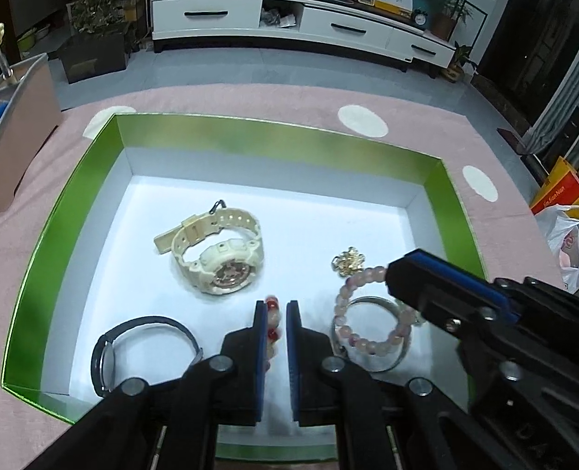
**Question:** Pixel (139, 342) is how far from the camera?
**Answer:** 160 millimeters.

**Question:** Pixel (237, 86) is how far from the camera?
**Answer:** 334 millimeters.

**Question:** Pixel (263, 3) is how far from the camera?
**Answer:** 1203 millimeters.

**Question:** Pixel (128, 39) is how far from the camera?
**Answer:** 1101 millimeters.

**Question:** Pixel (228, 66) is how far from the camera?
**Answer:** 1252 millimeters.

